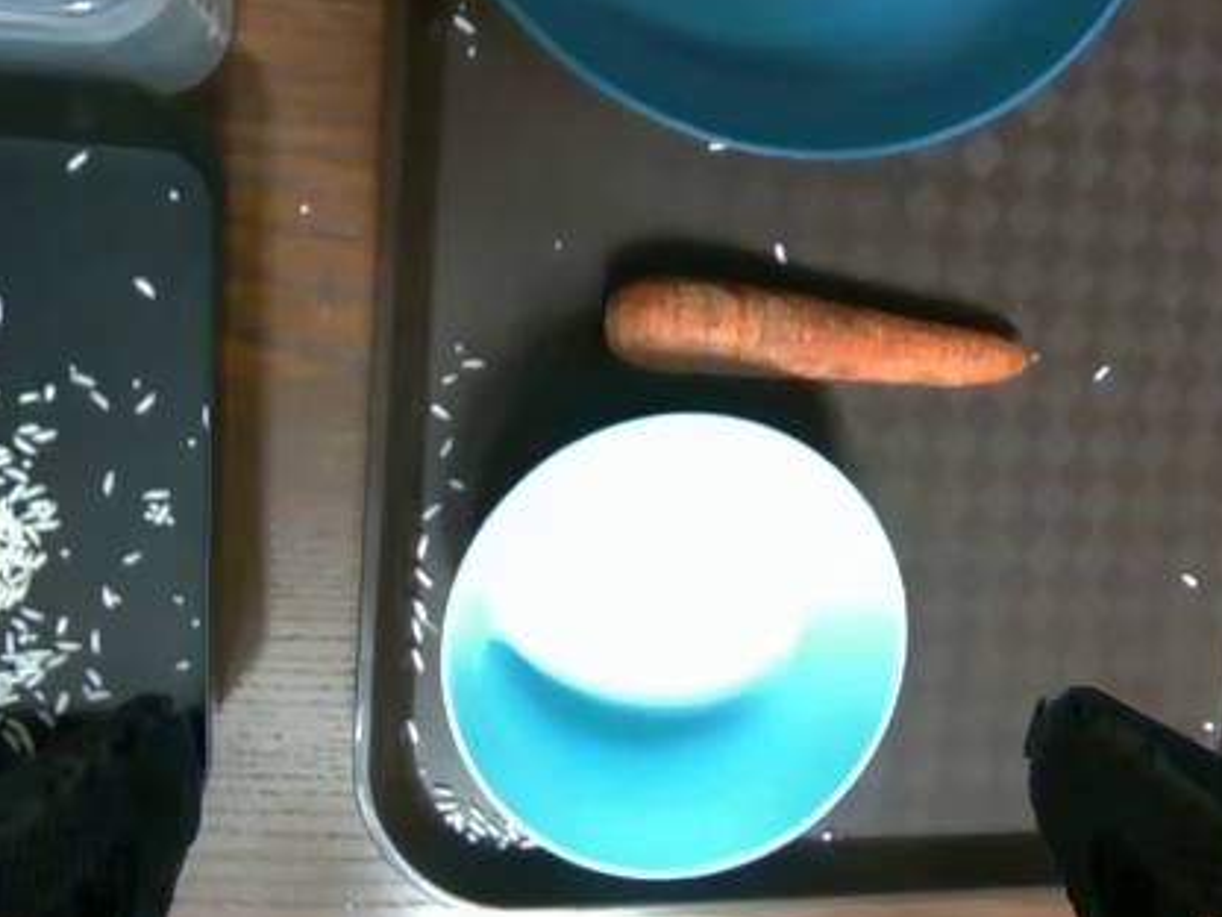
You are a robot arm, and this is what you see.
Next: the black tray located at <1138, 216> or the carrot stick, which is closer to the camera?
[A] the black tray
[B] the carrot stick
[B] the carrot stick
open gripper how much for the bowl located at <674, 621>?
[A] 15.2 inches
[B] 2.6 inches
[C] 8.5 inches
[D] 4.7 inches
[D] 4.7 inches
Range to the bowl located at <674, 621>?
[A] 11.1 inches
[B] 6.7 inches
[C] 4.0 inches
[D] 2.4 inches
[A] 11.1 inches
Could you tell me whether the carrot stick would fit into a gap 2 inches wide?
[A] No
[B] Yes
[B] Yes
